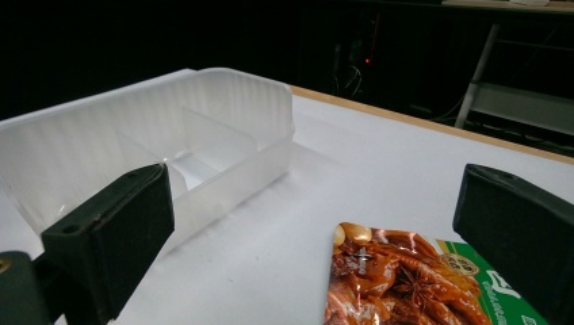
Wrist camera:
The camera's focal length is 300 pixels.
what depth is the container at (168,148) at 343 mm
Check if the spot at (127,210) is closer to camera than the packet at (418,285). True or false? true
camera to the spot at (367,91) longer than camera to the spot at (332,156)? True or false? true
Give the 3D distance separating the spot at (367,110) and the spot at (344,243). 318 mm
